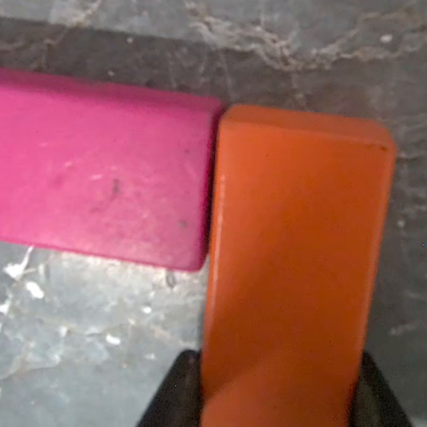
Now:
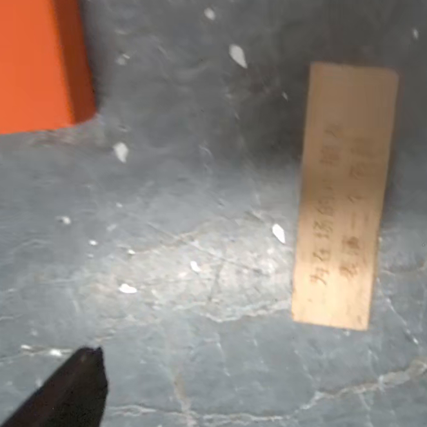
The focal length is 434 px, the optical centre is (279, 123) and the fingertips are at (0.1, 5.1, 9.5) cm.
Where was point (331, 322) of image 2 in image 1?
out of view
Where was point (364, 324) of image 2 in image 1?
out of view
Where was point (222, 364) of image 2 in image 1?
out of view
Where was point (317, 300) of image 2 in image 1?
out of view
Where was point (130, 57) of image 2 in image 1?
[414, 330]
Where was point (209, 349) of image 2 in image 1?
out of view
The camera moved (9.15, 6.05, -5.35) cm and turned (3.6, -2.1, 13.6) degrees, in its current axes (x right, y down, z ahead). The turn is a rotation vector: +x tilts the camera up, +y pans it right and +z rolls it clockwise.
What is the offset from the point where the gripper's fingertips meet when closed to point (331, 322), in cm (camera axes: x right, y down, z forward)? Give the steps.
In image 1: out of view, so can't triangulate
Estimated depth ≈ 13.8 cm
Right of the camera ≈ 1.7 cm
Down from the camera ≈ 5.9 cm
Offset = (right, down, depth) − fingertips = (1.7, 5.9, 13.8) − (0.1, 5.1, 9.5) = (1.6, 0.8, 4.3) cm
Between the fingers? no
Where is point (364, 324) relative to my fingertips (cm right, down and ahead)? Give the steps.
In image 1: out of view, so can't triangulate
Estimated depth ≈ 13.8 cm
Right of the camera ≈ 2.7 cm
Down from the camera ≈ 6.0 cm
Offset = (right, down, depth) − fingertips = (2.7, 6.0, 13.8) − (0.1, 5.1, 9.5) = (2.6, 0.9, 4.3) cm
Between the fingers? no
